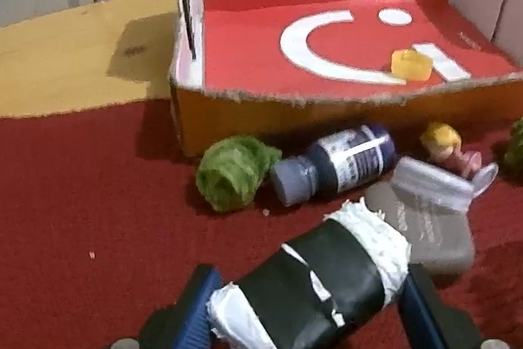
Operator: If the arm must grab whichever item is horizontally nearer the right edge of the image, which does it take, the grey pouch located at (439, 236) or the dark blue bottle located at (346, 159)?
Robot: the grey pouch
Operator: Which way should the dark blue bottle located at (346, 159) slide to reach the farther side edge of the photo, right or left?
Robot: left
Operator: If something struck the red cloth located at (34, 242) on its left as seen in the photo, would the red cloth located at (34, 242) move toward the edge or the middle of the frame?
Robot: the middle
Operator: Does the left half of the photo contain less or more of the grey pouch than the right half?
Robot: less
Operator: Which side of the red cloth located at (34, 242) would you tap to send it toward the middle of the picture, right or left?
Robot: left
